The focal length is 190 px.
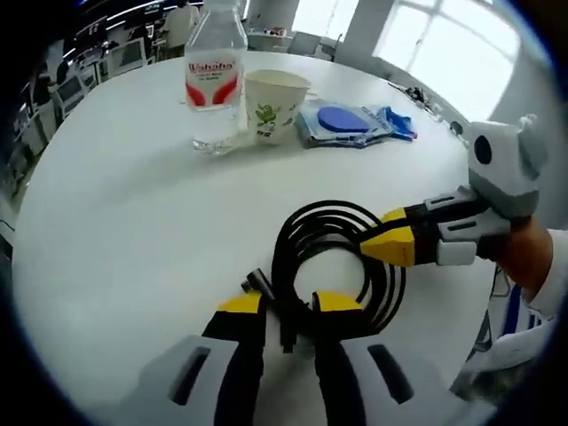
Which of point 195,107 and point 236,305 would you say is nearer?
point 236,305

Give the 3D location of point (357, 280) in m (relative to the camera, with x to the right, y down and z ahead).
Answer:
(0.057, 0.059, 0.144)

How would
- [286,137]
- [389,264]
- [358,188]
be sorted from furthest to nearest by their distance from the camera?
1. [286,137]
2. [358,188]
3. [389,264]

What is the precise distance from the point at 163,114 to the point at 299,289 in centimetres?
31.2

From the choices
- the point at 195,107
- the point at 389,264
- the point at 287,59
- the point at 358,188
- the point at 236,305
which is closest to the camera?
the point at 236,305

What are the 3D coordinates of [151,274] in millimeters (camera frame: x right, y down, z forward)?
(-106, 49, 109)

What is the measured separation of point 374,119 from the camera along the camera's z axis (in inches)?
12.50

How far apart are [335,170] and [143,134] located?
10.71 inches

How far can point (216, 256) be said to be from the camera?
0.132m

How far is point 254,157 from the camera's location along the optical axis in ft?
0.656

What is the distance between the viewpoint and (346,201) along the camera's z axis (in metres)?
0.179

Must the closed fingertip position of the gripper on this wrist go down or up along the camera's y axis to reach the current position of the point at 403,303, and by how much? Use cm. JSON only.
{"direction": "down", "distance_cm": 3.8}

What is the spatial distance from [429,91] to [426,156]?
2080 millimetres

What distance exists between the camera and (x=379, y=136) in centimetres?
28.7

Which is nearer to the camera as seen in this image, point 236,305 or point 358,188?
point 236,305

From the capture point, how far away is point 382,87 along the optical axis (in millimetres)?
738

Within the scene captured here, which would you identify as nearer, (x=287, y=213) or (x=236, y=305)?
(x=236, y=305)

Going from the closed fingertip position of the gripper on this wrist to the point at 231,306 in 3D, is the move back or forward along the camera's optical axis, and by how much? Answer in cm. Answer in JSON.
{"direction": "back", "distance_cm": 3.8}

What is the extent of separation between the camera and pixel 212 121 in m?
0.150

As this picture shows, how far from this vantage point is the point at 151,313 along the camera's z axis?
0.093 metres

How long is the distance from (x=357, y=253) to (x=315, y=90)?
1.323ft

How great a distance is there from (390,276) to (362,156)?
0.574ft

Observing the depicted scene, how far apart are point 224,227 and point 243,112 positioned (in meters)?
0.197

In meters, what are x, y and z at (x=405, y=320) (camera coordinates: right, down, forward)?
(0.108, 0.103, 0.129)

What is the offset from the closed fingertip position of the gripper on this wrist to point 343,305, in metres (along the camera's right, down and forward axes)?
(0.031, 0.000, -0.037)

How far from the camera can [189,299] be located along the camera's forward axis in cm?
10.8

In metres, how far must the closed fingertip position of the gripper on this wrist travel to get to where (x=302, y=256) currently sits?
0.027
